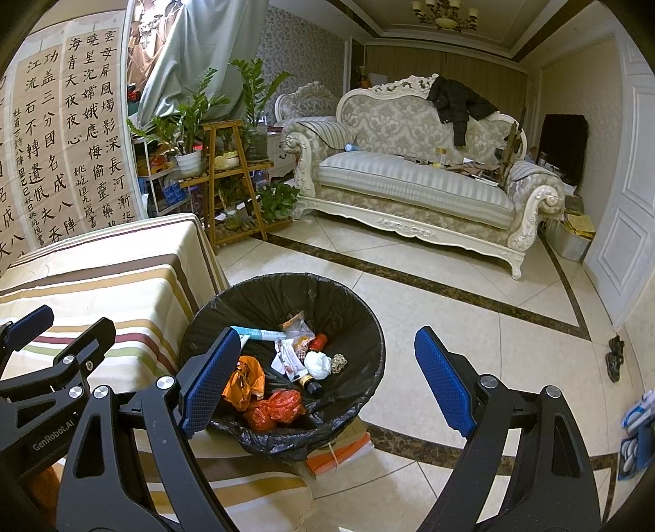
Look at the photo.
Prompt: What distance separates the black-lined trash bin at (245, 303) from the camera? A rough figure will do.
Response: I'd estimate 0.4 metres.

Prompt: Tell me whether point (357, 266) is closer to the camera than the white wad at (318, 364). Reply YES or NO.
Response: NO

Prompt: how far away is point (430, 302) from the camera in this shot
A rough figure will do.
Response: Somewhere near 1.1 metres.

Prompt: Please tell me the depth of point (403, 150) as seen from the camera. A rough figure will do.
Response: That's 1.8 metres.

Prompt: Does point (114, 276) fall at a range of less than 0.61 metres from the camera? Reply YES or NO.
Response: YES

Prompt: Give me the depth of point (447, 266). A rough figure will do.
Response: Roughly 1.4 metres.

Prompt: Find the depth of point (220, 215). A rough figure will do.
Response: Around 1.4 metres.

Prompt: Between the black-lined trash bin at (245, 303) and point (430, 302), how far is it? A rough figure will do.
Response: I'd say 1.0 metres.

